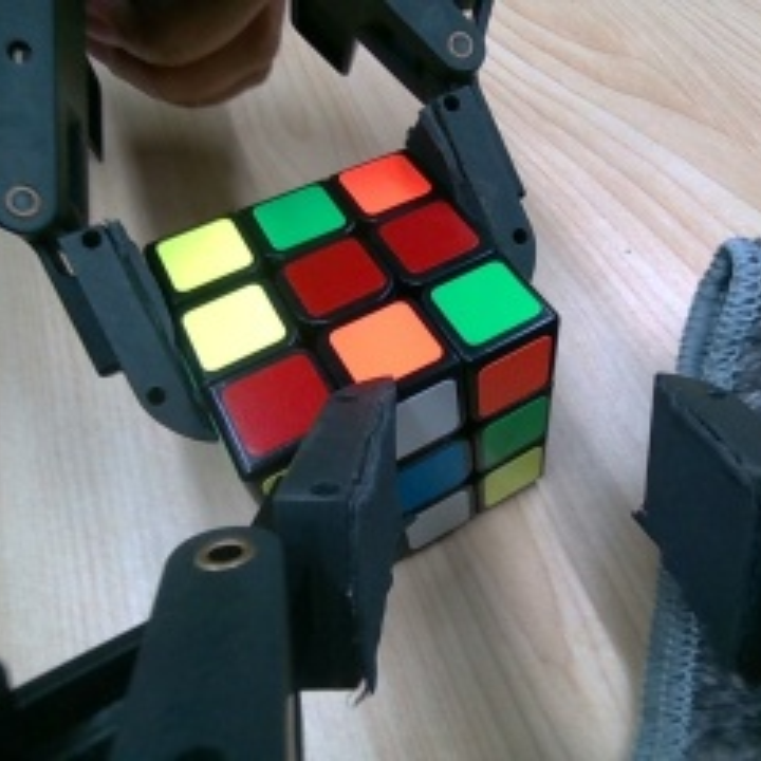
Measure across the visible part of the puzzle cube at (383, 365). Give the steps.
Real size ≈ 7.6 cm
Endpoints: (295, 189), (461, 521)
Size in pixels = √((461 - 295)² + (521 - 189)²) = 371 px
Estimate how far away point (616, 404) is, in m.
0.173
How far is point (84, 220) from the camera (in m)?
0.116
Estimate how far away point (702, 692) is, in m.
0.119
